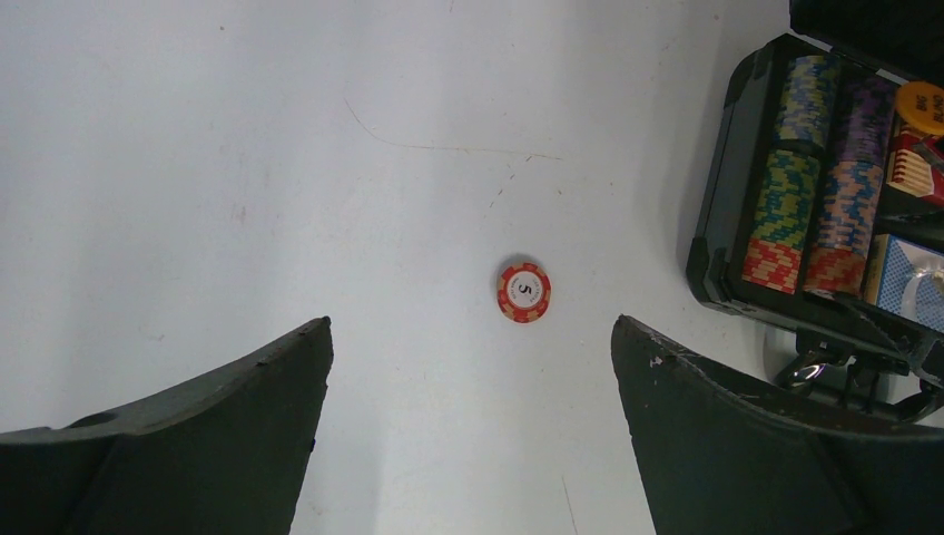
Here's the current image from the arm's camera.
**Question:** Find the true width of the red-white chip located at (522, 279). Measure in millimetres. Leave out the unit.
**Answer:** 39

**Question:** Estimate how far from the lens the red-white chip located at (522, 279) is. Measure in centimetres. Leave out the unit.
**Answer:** 35.1

